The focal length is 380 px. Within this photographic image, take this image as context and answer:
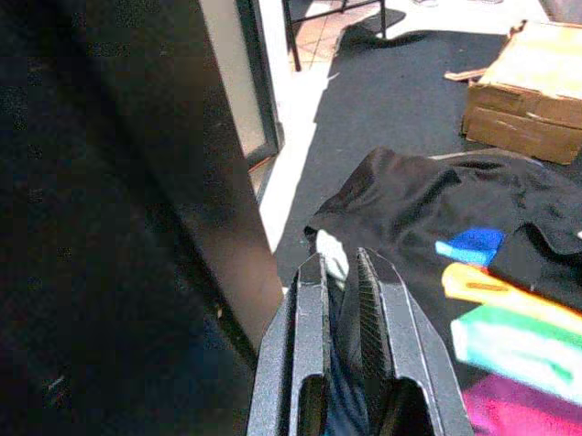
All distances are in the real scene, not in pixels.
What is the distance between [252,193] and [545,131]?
3.130 feet

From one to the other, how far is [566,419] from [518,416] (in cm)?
2.0

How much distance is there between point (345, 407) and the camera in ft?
0.816

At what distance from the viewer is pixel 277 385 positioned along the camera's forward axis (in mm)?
68

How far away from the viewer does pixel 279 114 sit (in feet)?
3.619

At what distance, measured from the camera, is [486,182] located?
31.7 centimetres

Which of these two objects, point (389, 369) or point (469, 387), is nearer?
point (389, 369)

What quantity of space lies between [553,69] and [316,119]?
0.658 meters

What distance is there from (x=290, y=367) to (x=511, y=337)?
17.4 centimetres

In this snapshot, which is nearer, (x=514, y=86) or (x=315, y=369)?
(x=315, y=369)

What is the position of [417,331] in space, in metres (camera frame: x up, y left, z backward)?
(-0.023, -0.026, -0.076)

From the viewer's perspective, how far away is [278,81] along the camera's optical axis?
106.6 cm

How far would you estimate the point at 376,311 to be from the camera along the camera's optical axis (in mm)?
82

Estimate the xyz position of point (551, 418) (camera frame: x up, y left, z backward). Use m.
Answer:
(-0.096, -0.125, -0.177)

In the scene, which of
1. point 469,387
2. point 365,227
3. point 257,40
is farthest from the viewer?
point 257,40

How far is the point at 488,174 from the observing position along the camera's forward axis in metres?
0.323

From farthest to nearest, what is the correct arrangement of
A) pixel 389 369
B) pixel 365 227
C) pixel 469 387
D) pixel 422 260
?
1. pixel 365 227
2. pixel 422 260
3. pixel 469 387
4. pixel 389 369

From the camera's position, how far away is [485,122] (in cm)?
102.9

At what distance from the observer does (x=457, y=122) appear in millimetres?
1156

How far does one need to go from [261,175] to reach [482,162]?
0.821 m

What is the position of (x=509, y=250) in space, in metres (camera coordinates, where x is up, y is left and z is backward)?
(-0.021, -0.140, -0.236)

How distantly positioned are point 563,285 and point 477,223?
0.073m

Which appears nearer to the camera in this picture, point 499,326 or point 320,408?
point 320,408
